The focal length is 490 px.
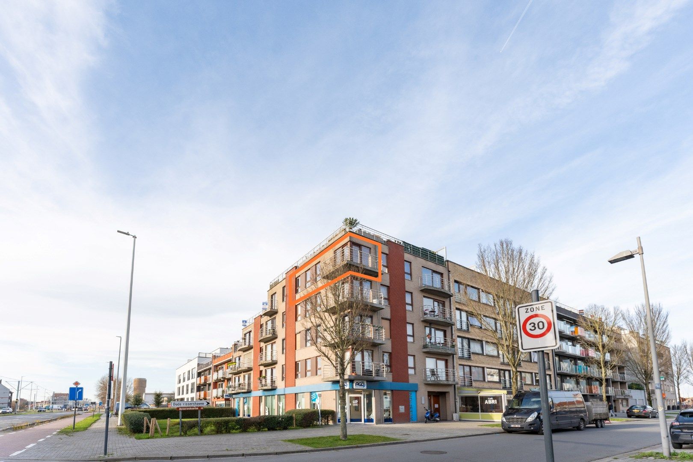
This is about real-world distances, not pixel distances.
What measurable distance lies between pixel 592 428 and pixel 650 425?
762 cm

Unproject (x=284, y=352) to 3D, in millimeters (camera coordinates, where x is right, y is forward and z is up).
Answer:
(-5524, 43719, -10875)

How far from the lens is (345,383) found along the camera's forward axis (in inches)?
1342

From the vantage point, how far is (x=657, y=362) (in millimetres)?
14773

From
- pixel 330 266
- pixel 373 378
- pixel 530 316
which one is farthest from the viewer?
pixel 373 378

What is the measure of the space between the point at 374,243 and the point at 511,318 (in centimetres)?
1108

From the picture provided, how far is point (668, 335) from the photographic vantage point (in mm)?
54062

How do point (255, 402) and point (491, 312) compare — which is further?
point (255, 402)

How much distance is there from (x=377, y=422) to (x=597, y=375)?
150ft

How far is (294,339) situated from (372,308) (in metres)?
10.7

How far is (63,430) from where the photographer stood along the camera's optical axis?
30625 millimetres

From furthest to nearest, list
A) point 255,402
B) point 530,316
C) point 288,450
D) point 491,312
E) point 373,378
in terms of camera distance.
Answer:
point 255,402 > point 491,312 > point 373,378 > point 288,450 > point 530,316

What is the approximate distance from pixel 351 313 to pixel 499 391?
21.6 meters

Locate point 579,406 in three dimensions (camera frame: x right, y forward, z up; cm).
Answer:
(1255, 2631, -942)

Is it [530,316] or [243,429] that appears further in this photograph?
[243,429]

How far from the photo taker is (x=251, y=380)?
2099 inches

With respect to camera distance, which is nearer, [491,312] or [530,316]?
[530,316]

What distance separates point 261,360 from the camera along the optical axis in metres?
49.0

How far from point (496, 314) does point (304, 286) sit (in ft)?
53.6

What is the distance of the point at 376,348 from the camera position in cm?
3441

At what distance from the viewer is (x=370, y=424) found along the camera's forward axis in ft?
106

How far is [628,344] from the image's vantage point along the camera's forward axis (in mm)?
59812

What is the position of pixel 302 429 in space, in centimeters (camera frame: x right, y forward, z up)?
(-251, 2769, -1125)
